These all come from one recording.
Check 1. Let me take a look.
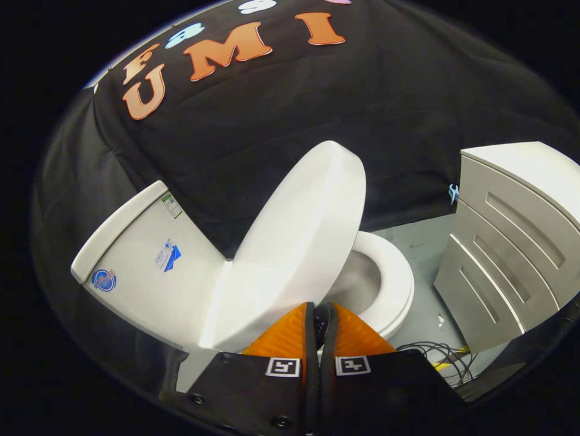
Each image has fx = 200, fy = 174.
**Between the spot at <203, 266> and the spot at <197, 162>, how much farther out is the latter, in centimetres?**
44.8 cm

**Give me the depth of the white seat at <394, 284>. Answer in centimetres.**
32.3 cm

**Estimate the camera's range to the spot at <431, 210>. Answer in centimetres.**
107.0 cm

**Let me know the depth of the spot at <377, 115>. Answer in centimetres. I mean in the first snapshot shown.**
75.9 cm

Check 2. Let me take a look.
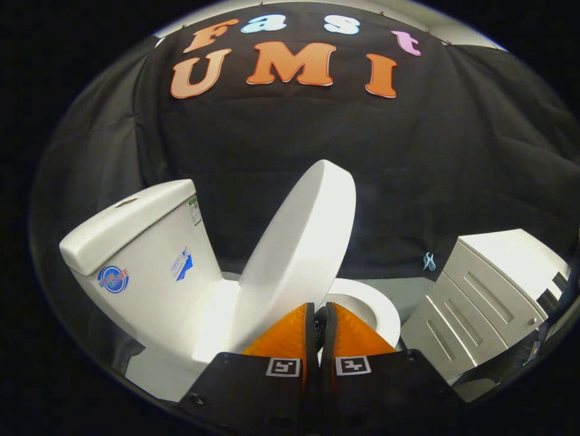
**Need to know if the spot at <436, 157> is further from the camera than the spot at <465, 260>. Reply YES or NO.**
YES

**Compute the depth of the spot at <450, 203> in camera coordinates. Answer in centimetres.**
95.2 cm

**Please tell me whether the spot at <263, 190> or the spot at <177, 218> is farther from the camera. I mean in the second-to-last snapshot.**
The spot at <263, 190>

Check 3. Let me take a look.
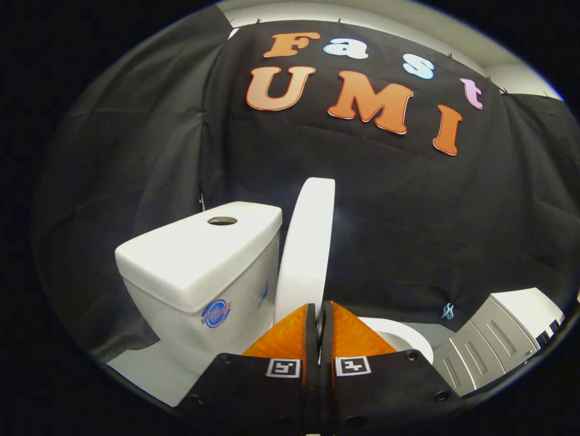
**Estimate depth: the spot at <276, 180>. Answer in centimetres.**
99.7 cm

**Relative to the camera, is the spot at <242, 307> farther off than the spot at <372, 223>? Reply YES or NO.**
NO

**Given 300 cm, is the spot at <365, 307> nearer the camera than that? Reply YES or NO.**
YES

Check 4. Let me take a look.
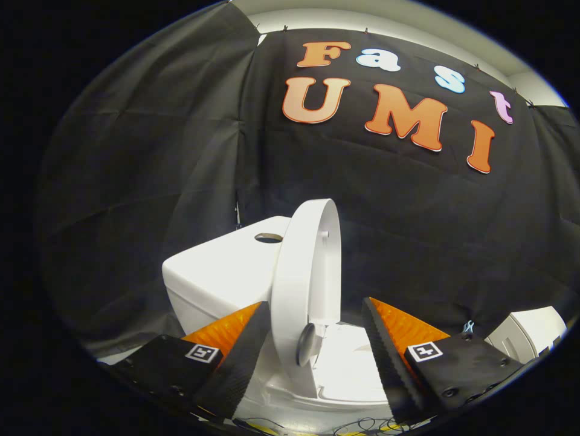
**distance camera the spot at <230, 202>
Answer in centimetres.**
102.7 cm

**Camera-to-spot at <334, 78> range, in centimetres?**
77.7 cm

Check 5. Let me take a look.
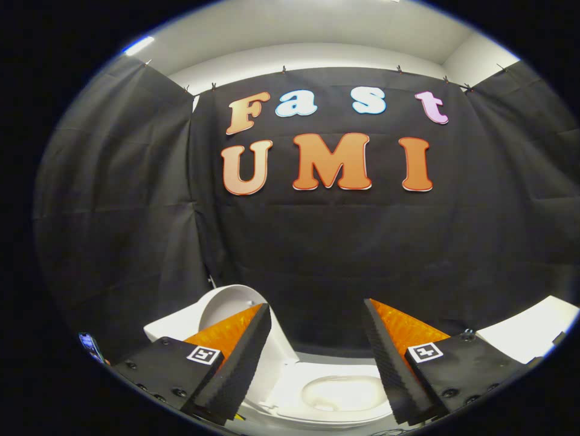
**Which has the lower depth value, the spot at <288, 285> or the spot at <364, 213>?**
The spot at <364, 213>

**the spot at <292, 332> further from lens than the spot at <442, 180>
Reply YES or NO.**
YES

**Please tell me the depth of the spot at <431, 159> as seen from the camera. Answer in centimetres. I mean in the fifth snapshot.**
81.2 cm

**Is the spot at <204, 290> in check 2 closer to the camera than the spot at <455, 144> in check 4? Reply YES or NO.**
YES

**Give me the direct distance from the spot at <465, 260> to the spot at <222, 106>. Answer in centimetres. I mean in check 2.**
122.6 cm

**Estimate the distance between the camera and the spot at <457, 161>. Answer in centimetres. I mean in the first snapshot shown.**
82.8 cm

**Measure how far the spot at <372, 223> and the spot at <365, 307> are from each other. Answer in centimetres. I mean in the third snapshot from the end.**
72.1 cm

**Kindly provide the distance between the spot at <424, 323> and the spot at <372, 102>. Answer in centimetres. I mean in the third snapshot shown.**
175.3 cm

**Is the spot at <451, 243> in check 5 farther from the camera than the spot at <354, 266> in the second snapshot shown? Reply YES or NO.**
NO

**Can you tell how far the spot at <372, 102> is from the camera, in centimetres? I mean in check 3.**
74.7 cm

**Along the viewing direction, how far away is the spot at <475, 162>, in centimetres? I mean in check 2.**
74.5 cm

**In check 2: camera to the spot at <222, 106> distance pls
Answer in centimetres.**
77.9 cm

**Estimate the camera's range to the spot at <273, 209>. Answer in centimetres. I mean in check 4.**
114.1 cm

